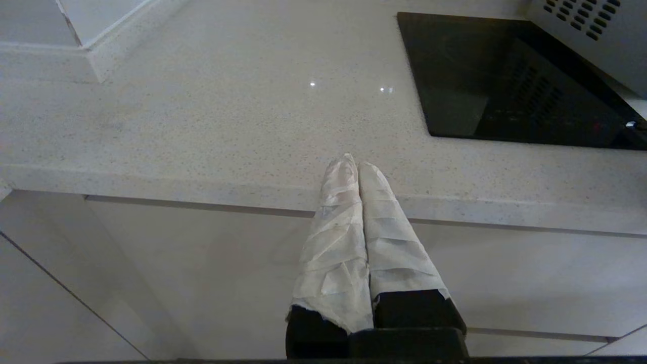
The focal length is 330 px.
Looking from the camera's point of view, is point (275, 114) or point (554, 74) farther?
point (554, 74)

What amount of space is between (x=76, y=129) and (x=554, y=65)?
71.6 cm

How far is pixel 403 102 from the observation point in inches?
18.23

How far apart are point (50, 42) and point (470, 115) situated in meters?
0.58

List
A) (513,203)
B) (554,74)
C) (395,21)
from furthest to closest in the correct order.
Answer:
(395,21) → (554,74) → (513,203)

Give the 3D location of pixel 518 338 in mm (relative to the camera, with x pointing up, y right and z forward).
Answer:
(-276, 354, 593)

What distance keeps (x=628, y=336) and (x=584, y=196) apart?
0.40m

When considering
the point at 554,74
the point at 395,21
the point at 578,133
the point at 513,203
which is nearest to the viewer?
the point at 513,203

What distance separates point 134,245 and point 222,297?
0.17 meters

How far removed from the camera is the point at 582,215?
0.35 meters

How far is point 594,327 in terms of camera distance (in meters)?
0.55

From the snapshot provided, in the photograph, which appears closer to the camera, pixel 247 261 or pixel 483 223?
pixel 483 223

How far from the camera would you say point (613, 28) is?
1.614 feet

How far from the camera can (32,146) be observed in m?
0.38

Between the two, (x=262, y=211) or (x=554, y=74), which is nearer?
(x=262, y=211)

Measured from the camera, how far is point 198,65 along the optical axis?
1.697 feet

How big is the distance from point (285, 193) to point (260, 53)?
310 mm

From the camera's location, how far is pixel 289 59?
0.54 metres

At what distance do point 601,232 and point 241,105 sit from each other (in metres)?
0.47

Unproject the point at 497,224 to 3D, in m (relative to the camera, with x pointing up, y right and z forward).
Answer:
(-0.044, 0.199, 0.377)

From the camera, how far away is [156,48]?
0.55 metres

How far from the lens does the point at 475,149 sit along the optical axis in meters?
0.40

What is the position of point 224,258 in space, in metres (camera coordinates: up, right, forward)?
(-0.102, -0.143, 0.471)
